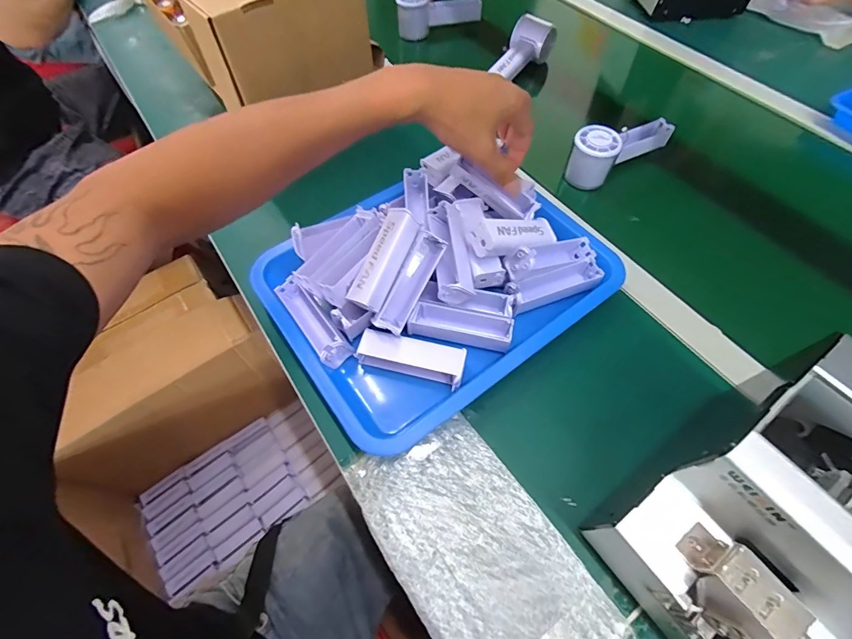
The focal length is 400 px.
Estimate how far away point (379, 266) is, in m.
0.376
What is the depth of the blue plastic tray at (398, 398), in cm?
40.0
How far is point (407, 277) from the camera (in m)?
0.374
